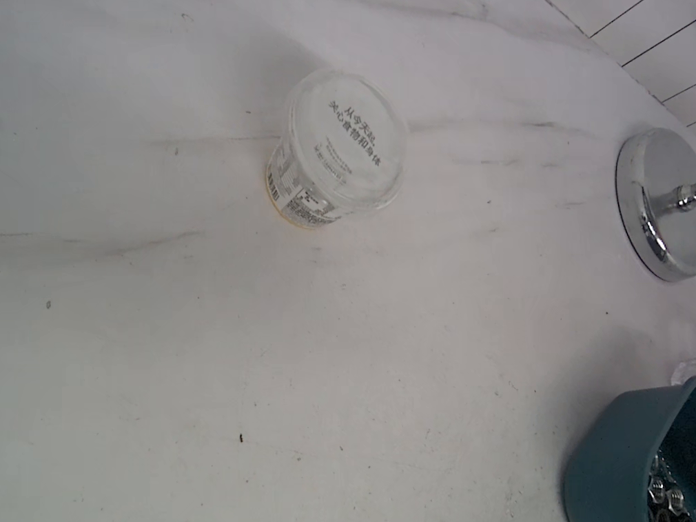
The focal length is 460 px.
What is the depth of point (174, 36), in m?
0.26
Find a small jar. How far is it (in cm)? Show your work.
Pixel: (335, 163)
Opposite edges: (283, 137), (402, 173)
Apparent span = sqrt((402 - 283)^2 + (173 - 137)^2) = 124 px
Real span: about 6.6 cm
Depth = focal length * real span / apparent span = 460 * 6.6 / 124 = 24.5 cm
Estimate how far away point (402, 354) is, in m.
0.30
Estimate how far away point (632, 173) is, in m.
0.45
